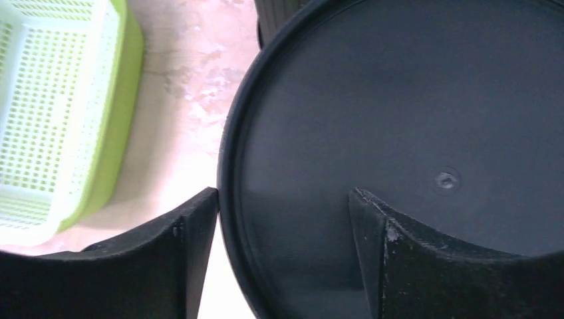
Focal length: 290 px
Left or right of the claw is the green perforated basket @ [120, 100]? Left
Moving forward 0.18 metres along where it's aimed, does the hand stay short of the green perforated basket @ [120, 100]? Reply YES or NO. YES
